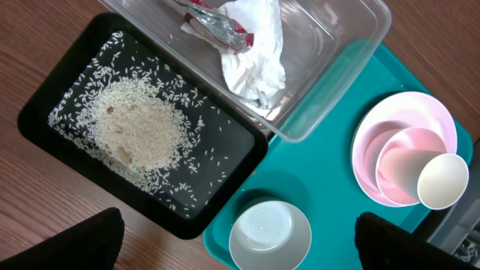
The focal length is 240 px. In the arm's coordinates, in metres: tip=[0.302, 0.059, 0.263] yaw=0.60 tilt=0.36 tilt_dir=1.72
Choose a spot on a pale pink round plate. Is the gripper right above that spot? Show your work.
Pale pink round plate: at (410, 109)
Spot straight below the gripper: (210, 135)
Gap right in the picture: about 0.318 m
Gap up in the picture: about 0.039 m
Picture right, in the arm's axes = (cos(yaw), sin(yaw)) = (cos(0.60), sin(0.60)) = (0.825, 0.565)
Picture up, in the arm's axes = (-sin(yaw), cos(yaw)) = (-0.565, 0.825)
Move = gap right * picture right + gap up * picture up = 0.318 * (0.825, 0.565) + 0.039 * (-0.565, 0.825) = (0.240, 0.212) m
Goal = tip + move = (0.302, 0.059) + (0.240, 0.212) = (0.542, 0.271) m
Distance to move = sqrt(0.240^2 + 0.212^2) = 0.320 m
Lined up (within 0.02 m)? 0.320 >= 0.02, so no
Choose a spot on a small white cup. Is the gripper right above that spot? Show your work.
Small white cup: at (271, 233)
Spot straight below the gripper: (210, 135)
Gap right in the picture: about 0.094 m
Gap up in the picture: about -0.160 m
Picture right, in the arm's axes = (cos(yaw), sin(yaw)) = (cos(0.60), sin(0.60)) = (0.825, 0.565)
Picture up, in the arm's axes = (-sin(yaw), cos(yaw)) = (-0.565, 0.825)
Move = gap right * picture right + gap up * picture up = 0.094 * (0.825, 0.565) + (-0.160) * (-0.565, 0.825) = (0.168, -0.079) m
Goal = tip + move = (0.302, 0.059) + (0.168, -0.079) = (0.470, -0.020) m
Distance to move = sqrt(0.168^2 + (-0.079)^2) = 0.186 m
Lined up (within 0.02 m)? 0.186 >= 0.02, so no
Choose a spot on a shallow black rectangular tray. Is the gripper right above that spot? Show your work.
Shallow black rectangular tray: at (109, 22)
Spot straight below the gripper: (210, 135)
Gap right in the picture: about -0.130 m
Gap up in the picture: about 0.150 m
Picture right, in the arm's axes = (cos(yaw), sin(yaw)) = (cos(0.60), sin(0.60)) = (0.825, 0.565)
Picture up, in the arm's axes = (-sin(yaw), cos(yaw)) = (-0.565, 0.825)
Move = gap right * picture right + gap up * picture up = -0.130 * (0.825, 0.565) + 0.150 * (-0.565, 0.825) = (-0.192, 0.050) m
Goal = tip + move = (0.302, 0.059) + (-0.192, 0.050) = (0.110, 0.109) m
Distance to move = sqrt((-0.192)^2 + 0.050^2) = 0.198 m
Lined up (within 0.02 m)? 0.198 >= 0.02, so no
